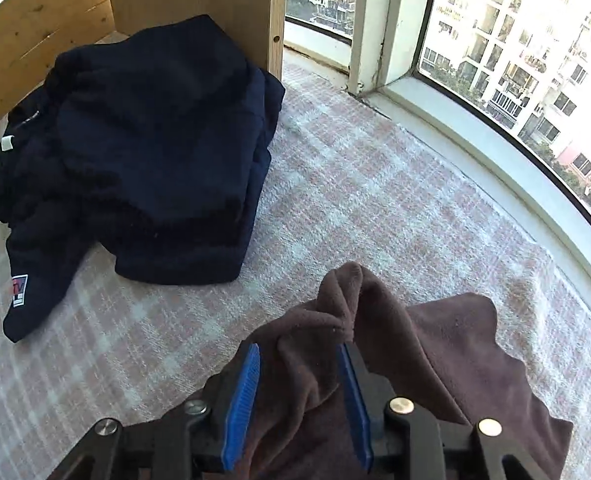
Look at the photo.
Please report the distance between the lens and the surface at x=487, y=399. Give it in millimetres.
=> 142 mm
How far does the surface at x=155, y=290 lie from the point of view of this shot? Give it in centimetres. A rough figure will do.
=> 19 cm
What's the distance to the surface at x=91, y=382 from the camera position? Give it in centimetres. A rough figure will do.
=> 17 cm
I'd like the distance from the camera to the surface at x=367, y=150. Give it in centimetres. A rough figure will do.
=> 24 cm
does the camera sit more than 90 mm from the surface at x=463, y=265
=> yes
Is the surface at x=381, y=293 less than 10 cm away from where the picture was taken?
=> no
